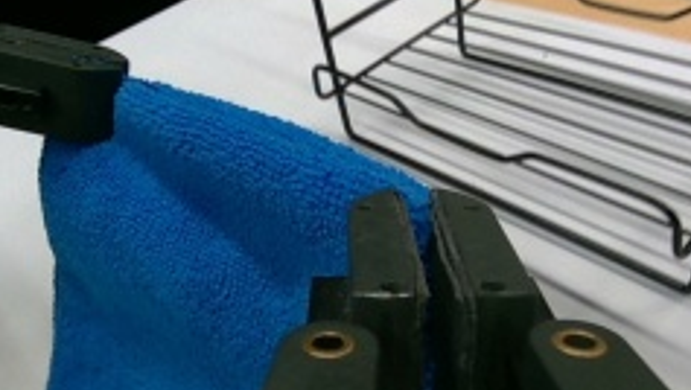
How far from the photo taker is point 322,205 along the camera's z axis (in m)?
0.135

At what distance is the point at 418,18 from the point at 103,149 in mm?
330

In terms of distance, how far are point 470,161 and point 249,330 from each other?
0.203 m

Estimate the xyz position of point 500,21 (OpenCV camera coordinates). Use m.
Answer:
(0.107, -0.120, 0.439)

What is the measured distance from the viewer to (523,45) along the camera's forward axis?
41.0 cm

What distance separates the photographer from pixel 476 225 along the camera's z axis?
95 mm

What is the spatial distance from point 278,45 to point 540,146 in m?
0.232

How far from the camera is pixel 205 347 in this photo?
0.161 m

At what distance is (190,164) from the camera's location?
0.164 metres

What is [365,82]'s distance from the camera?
0.373m

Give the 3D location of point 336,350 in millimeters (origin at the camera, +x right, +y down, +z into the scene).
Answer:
(-1, 18, 71)

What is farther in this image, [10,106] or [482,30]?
[482,30]

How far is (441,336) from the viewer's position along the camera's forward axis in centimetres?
8.7

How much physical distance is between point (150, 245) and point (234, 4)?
0.431 meters

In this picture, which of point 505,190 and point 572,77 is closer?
point 505,190

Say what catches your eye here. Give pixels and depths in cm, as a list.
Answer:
- blue cloth (179, 245): 16.6 cm

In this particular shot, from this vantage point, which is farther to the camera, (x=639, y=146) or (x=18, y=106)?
(x=639, y=146)

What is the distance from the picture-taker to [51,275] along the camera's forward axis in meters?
0.326
